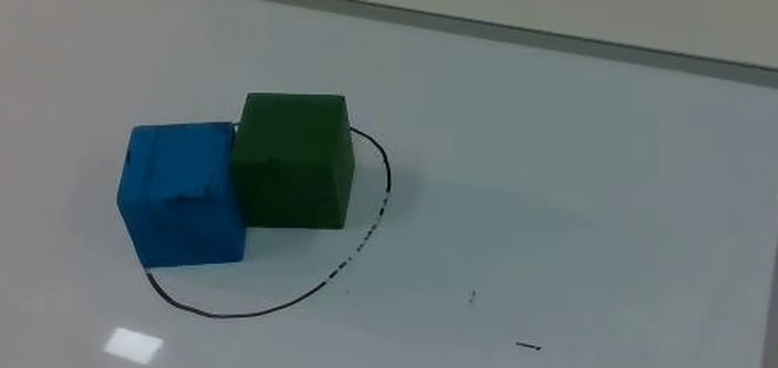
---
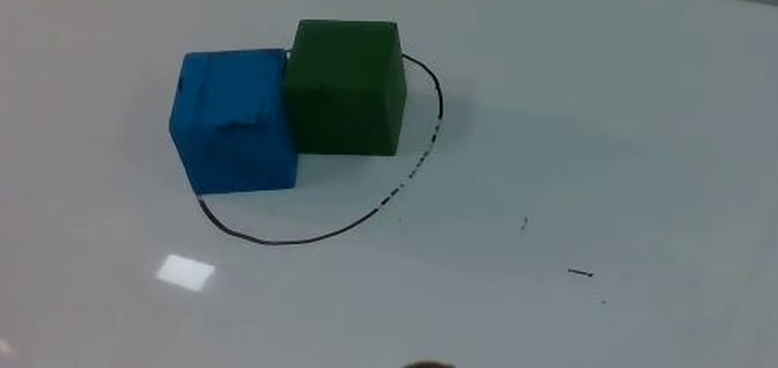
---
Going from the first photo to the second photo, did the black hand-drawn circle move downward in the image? No.
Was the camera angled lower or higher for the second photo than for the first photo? Lower.
